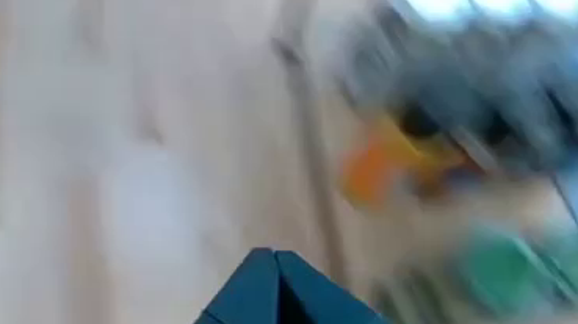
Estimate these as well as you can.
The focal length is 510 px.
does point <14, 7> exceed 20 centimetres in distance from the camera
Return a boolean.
True
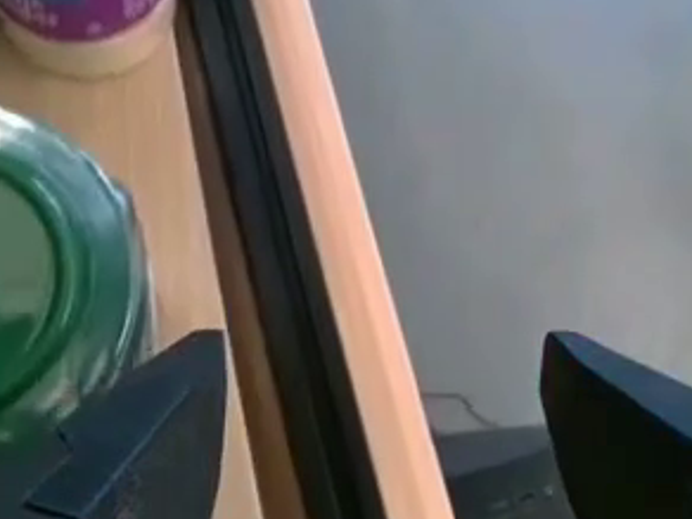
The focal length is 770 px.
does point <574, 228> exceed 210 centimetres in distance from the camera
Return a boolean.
False
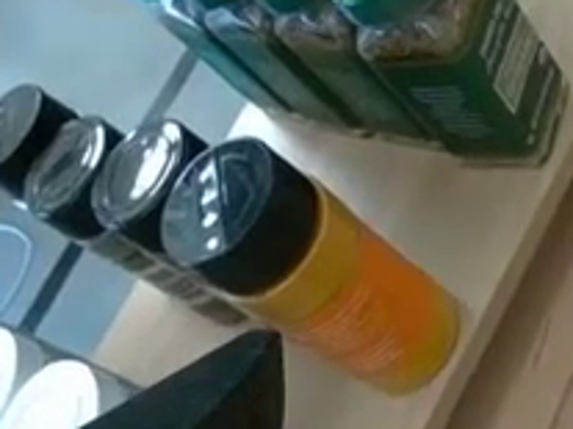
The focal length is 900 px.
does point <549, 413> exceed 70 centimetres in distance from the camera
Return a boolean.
False
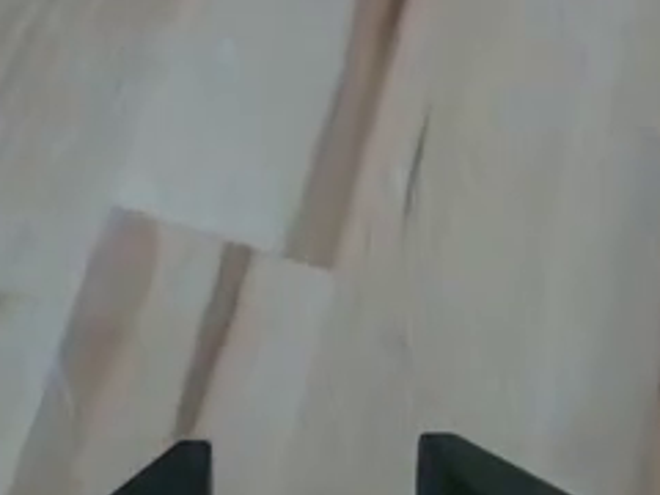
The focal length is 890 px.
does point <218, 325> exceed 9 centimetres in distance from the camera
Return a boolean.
True
